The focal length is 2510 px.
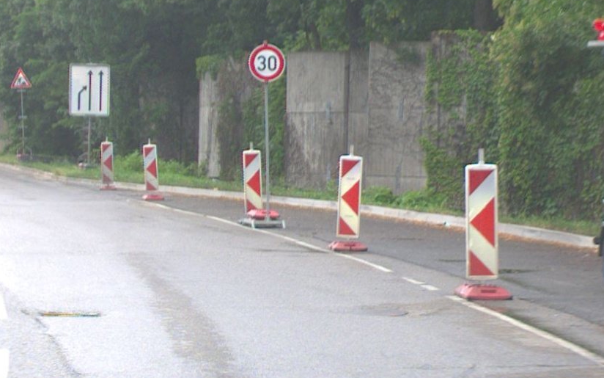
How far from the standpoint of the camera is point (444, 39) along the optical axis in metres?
60.6

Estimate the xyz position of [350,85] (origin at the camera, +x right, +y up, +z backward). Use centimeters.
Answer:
(118, 253, -6187)

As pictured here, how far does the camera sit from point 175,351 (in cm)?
1766

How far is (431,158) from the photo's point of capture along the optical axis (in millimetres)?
56359

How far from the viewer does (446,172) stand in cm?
5616

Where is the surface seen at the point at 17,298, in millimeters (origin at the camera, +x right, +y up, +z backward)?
(-2625, -997, -23118)

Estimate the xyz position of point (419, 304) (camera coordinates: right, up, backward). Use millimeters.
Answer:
(1081, -1046, -23054)

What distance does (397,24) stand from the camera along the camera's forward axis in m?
61.1

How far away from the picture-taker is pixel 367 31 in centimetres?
5788

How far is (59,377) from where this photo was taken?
1569 cm

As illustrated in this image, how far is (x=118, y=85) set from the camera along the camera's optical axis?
7957cm

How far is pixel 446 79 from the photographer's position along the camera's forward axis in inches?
2216
